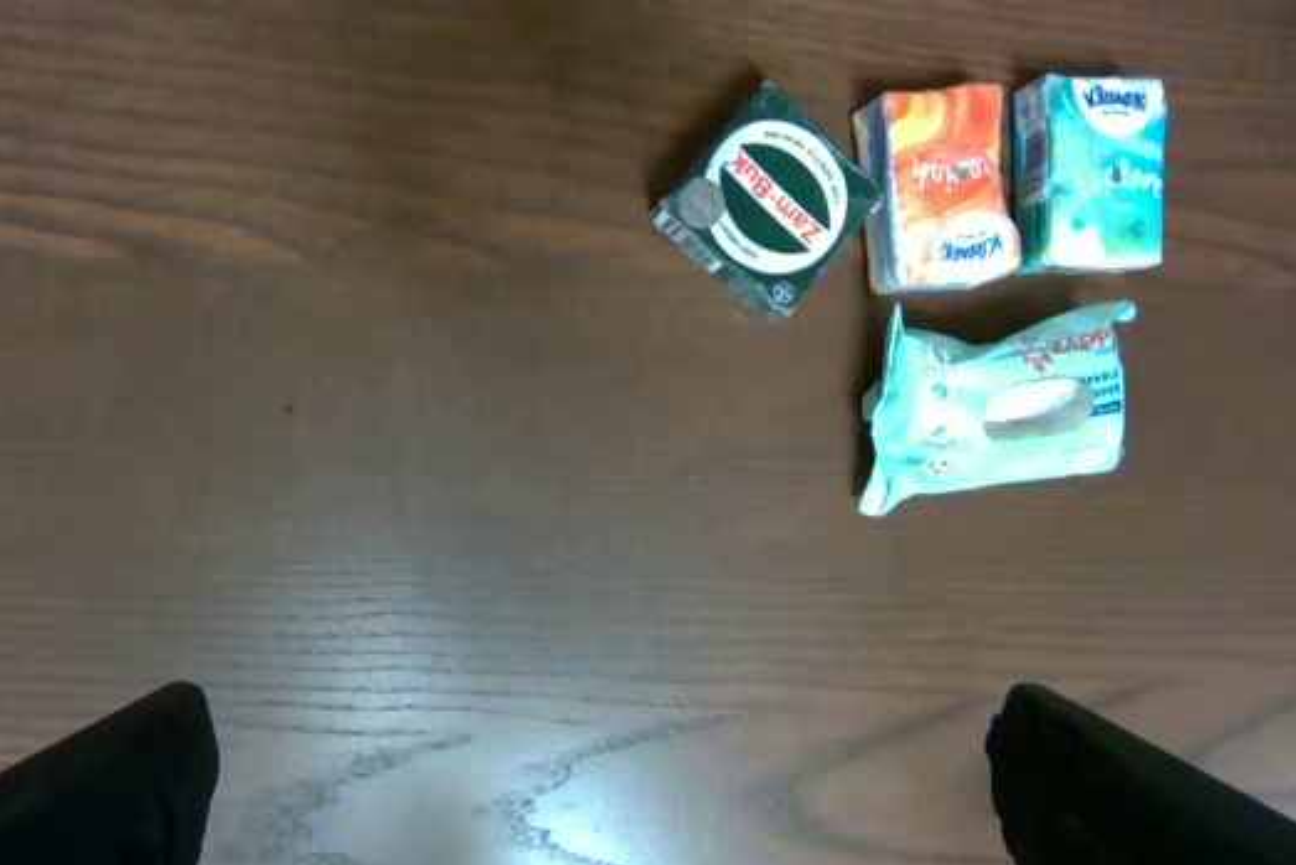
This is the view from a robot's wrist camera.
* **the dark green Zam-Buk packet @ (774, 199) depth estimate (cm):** 29.8
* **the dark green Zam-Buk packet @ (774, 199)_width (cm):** 5.9
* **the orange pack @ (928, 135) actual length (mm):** 72
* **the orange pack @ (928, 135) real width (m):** 0.046
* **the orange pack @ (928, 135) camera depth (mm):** 299
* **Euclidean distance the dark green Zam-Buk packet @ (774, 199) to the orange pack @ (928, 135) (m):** 0.063
